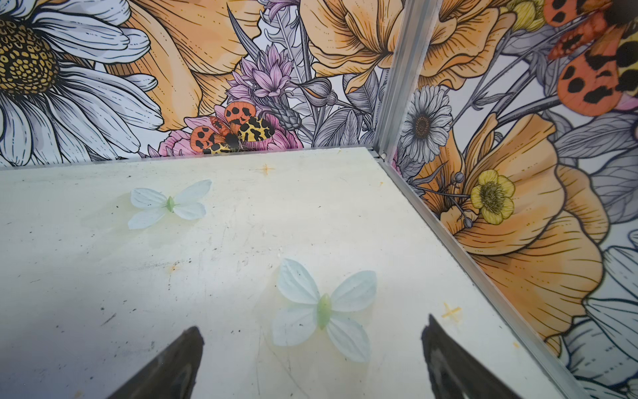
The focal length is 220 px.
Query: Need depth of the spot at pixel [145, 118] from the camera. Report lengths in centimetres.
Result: 37.1 centimetres
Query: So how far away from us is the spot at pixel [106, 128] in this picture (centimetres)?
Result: 36.6 centimetres
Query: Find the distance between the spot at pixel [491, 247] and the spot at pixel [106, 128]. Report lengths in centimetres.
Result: 60.6 centimetres
